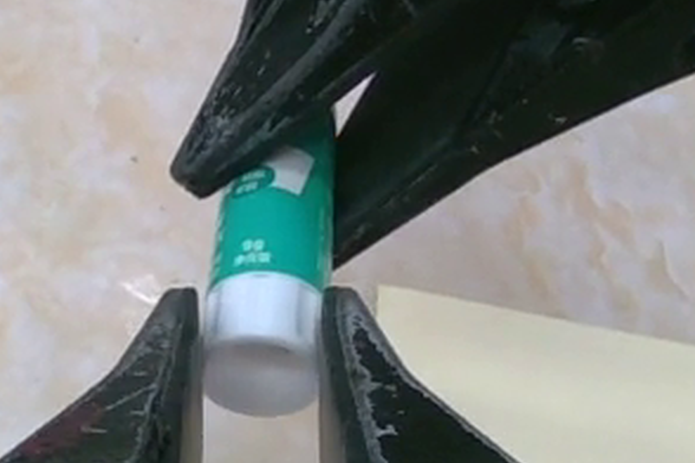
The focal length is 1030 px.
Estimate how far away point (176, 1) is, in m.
0.439
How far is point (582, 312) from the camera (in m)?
0.387
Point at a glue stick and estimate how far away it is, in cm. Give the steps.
Location: (270, 242)
Edge pixels: (256, 414), (281, 150)
Size in pixels = sqrt((281 - 256)^2 + (414 - 150)^2) = 265 px
True size: about 4.2 cm
Distance = focal length * true size / size in pixels = 1030 * 4.2 / 265 = 16.3 cm
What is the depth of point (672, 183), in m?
0.438
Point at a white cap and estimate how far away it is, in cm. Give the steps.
Location: (263, 310)
Edge pixels: (262, 272), (262, 416)
Size in pixels = 416 - 272 = 144 px
True size: about 2.2 cm
Distance = focal length * true size / size in pixels = 1030 * 2.2 / 144 = 15.7 cm
